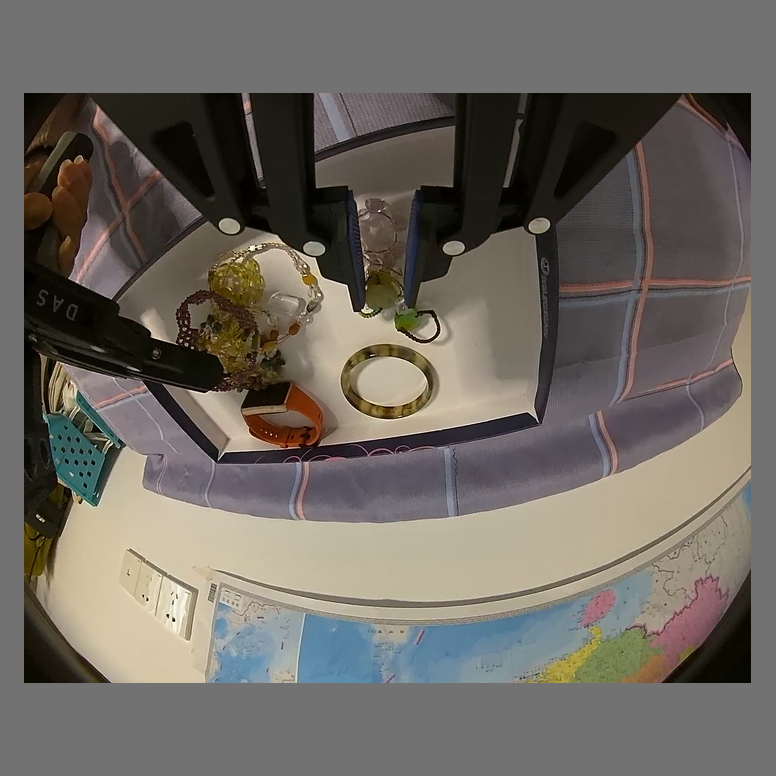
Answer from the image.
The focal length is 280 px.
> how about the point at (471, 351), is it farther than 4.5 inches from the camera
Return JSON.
{"value": true}
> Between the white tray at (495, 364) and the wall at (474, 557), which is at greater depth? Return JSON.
{"value": "wall"}
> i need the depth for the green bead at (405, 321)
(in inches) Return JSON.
{"value_in": 6.0}
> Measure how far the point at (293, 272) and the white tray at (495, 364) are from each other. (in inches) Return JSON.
{"value_in": 5.5}
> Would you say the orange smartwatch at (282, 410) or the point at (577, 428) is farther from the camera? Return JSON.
{"value": "point at (577, 428)"}
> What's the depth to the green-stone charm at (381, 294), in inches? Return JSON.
{"value_in": 5.1}
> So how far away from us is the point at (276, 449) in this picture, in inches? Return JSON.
{"value_in": 9.0}
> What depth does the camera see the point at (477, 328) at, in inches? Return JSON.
{"value_in": 6.4}
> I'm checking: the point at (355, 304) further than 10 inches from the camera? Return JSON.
{"value": false}
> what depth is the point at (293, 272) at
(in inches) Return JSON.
{"value_in": 5.7}
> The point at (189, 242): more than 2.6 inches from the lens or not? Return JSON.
{"value": true}
